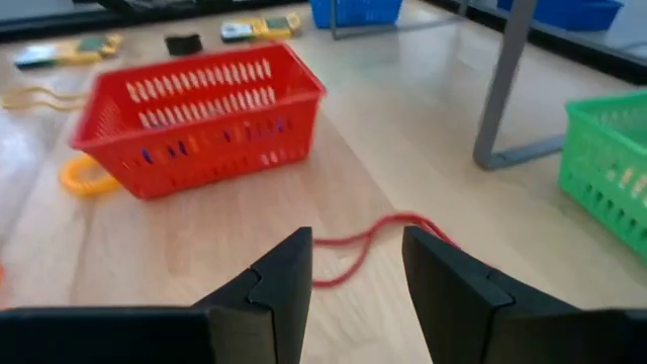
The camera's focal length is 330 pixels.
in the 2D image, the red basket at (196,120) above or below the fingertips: above
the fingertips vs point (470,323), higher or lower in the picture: higher
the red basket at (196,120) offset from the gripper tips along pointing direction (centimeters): 9.8
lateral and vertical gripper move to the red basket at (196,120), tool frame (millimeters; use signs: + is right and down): [-87, -22]
